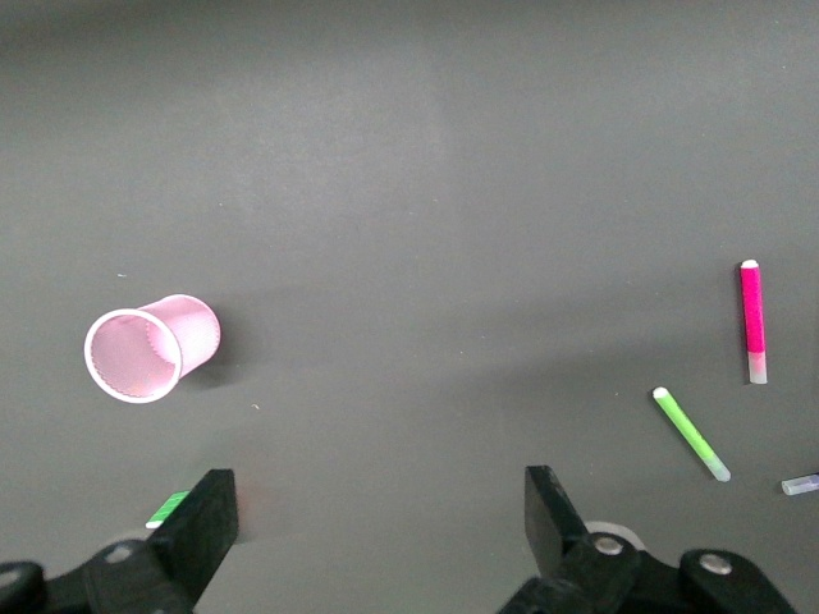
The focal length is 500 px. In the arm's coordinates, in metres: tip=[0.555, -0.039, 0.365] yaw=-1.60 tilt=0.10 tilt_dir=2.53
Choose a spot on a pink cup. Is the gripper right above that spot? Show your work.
Pink cup: at (141, 351)
Spot straight below the gripper: (423, 311)
Error right in the picture ≈ -0.284 m
Error up in the picture ≈ -0.029 m
Picture right, in the arm's axes = (cos(yaw), sin(yaw)) = (cos(-1.60), sin(-1.60)) = (-0.029, -1.000)
Picture up, in the arm's axes = (-sin(yaw), cos(yaw)) = (1.000, -0.029)
Move = error right × picture right + error up × picture up = -0.284 × (-0.029, -1.000) + (-0.029) × (1.000, -0.029) = (-0.021, 0.285) m
Target = tip + move = (0.555, -0.039) + (-0.021, 0.285) = (0.534, 0.246) m
Length of the move = √((-0.021)² + 0.285²) = 0.286 m
Lined up (within 0.02 m)? 0.286 ≥ 0.02, so no
